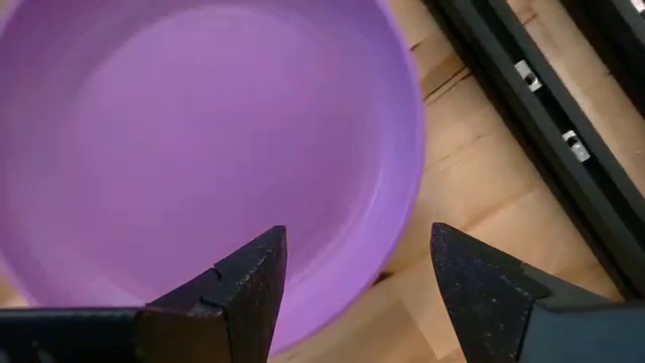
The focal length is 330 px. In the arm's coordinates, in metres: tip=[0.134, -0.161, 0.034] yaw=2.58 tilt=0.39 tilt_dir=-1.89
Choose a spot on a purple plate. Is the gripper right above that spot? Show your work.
Purple plate: pixel (202, 151)
Going straight down, the gripper lands at: (361, 223)
Offset right in the picture ≈ -0.079 m
Offset up in the picture ≈ 0.034 m
Picture right, in the arm's axes = (cos(yaw), sin(yaw)) = (cos(2.58), sin(2.58)) = (-0.846, 0.533)
Picture up, in the arm's axes = (-sin(yaw), cos(yaw)) = (-0.533, -0.846)
Move = offset right × picture right + offset up × picture up = -0.079 × (-0.846, 0.533) + 0.034 × (-0.533, -0.846) = (0.049, -0.071) m
New position = tip + move = (0.134, -0.161) + (0.049, -0.071) = (0.183, -0.232) m
Length of the move = √(0.049² + (-0.071)²) = 0.086 m
Lined up (within 0.02 m)? 0.086 ≥ 0.02, so no
